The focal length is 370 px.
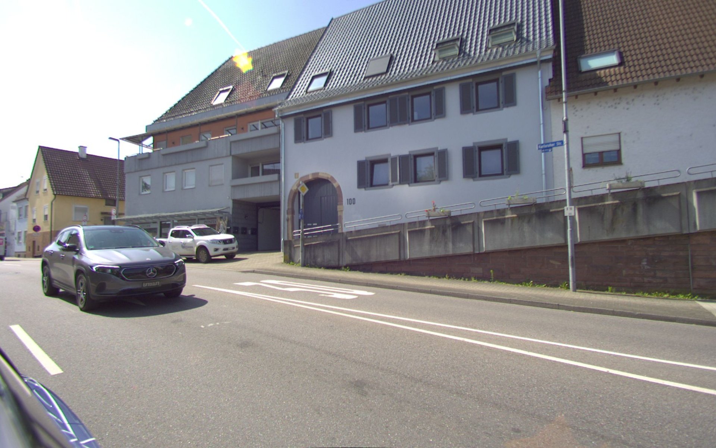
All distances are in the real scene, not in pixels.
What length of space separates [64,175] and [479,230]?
38774 millimetres

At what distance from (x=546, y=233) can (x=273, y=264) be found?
10630 mm

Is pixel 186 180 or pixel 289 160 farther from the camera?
pixel 186 180

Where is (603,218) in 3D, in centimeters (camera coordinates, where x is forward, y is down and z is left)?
(991, -11, -670)

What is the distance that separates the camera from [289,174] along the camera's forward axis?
66.7 ft

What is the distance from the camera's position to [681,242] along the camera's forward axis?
9268 mm

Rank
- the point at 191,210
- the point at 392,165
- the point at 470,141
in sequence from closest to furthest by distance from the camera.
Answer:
the point at 470,141, the point at 392,165, the point at 191,210

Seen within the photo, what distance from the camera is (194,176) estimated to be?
80.9 ft

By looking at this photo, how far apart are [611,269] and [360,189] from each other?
10.9 m

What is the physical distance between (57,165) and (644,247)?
1751 inches

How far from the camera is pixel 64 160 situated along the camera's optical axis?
36.6 m

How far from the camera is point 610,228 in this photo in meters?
9.85

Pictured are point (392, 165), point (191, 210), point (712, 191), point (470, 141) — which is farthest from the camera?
point (191, 210)

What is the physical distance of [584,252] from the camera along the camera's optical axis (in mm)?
10266

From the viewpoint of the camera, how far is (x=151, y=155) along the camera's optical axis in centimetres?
2591

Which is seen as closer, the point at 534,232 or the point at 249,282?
the point at 534,232

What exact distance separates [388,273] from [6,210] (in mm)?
54135

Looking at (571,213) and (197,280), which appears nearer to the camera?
(571,213)

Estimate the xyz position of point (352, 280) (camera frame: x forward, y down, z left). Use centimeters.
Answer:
(1175, 177, -1)

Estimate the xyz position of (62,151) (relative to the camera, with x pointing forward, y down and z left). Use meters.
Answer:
(36.63, -6.85, 28.57)

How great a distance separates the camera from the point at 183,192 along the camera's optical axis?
2409 centimetres

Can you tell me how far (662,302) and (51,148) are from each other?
46336 millimetres

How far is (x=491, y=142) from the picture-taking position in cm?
1556
